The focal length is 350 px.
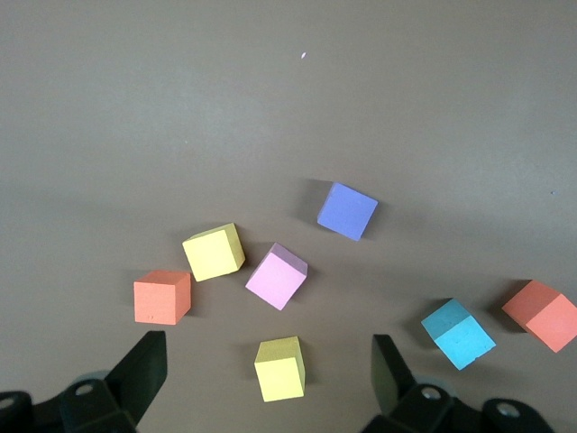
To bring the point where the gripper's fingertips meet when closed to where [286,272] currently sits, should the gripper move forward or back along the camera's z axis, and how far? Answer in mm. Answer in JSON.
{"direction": "forward", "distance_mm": 308}

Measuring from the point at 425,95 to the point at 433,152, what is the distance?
3.16 inches

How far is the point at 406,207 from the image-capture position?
0.508 meters

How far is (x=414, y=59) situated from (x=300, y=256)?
0.319m

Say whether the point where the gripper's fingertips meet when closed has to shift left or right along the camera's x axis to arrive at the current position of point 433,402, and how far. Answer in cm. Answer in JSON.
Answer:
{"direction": "right", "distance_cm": 5.1}

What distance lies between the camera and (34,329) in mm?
573

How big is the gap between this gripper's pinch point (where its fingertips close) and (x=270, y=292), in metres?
0.316

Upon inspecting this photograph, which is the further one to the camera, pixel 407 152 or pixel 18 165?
pixel 18 165

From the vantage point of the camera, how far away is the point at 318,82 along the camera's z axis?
48.7cm

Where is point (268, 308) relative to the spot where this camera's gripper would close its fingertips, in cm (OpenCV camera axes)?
(-2.6, 7.6, 38.0)

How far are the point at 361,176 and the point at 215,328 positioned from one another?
32.8 centimetres

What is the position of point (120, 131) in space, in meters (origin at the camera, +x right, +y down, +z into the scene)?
(-0.252, -0.131, 0.512)

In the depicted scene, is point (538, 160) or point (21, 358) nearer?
point (538, 160)

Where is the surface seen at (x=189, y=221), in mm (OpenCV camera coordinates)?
(-154, 2, 529)

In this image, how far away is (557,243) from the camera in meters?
0.504

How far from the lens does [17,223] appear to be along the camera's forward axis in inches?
21.44

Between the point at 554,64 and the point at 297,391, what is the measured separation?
572mm

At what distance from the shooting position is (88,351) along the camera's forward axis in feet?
1.884

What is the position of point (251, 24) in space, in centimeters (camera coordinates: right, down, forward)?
(-5.6, -27.0, 48.0)

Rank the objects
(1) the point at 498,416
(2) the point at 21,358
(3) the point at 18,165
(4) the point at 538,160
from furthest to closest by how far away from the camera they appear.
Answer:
(2) the point at 21,358, (3) the point at 18,165, (4) the point at 538,160, (1) the point at 498,416

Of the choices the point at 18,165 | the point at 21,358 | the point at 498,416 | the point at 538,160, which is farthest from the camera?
the point at 21,358

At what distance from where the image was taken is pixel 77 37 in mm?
494

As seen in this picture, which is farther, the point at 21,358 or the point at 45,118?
the point at 21,358

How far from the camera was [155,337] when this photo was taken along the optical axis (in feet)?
0.464

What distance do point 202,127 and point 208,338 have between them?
32.8cm

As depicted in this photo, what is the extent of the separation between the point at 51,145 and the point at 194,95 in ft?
0.764

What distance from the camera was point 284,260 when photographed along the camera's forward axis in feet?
1.567
